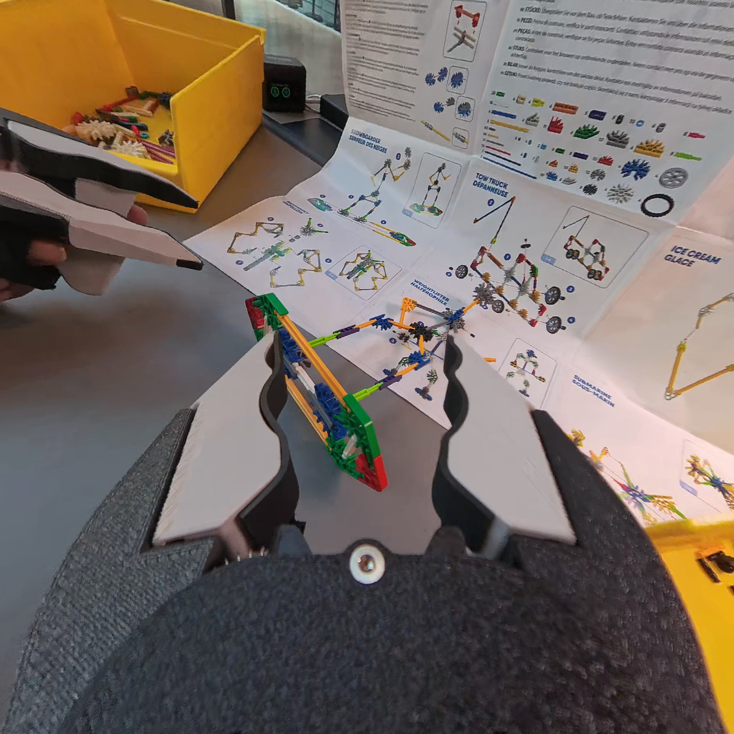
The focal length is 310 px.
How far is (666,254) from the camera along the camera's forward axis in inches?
9.88

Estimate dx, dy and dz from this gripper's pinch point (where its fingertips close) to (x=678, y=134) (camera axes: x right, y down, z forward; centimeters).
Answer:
(22.3, -15.1, 6.7)

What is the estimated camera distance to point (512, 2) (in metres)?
0.237

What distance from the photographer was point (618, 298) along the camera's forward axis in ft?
0.924

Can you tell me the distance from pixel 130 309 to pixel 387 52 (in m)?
0.351

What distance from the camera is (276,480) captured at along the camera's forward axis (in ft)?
0.228

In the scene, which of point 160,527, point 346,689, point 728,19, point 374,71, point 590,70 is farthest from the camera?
point 374,71

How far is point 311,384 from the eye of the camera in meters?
0.189

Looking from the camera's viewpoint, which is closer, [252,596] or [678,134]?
[252,596]

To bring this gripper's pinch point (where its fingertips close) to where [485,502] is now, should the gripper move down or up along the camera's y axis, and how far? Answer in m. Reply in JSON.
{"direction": "down", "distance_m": 0.043}

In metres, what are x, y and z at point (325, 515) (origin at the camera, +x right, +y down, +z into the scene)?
(-0.026, 0.094, 0.195)

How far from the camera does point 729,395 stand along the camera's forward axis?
0.259m

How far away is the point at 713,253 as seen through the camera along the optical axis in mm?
240

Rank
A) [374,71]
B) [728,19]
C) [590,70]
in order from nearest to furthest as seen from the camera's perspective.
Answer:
[728,19]
[590,70]
[374,71]

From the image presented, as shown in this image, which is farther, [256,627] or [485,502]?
[485,502]

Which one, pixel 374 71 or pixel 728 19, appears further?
pixel 374 71

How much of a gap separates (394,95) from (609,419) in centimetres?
39.2

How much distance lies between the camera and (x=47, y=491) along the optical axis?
176 millimetres

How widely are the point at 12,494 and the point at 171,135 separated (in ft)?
1.424

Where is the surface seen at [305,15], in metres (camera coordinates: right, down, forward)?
(-0.766, -4.387, 3.844)

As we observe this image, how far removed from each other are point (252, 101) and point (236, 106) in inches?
2.55

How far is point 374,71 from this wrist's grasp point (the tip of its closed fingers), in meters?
0.353

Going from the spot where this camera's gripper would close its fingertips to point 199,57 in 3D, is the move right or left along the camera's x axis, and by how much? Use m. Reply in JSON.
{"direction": "left", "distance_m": 0.234}

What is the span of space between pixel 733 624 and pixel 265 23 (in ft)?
16.716

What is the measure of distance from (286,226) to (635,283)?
1.136ft

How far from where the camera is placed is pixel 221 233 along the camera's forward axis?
0.324m

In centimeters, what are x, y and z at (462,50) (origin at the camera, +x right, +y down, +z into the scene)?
(8.4, -27.8, 27.1)
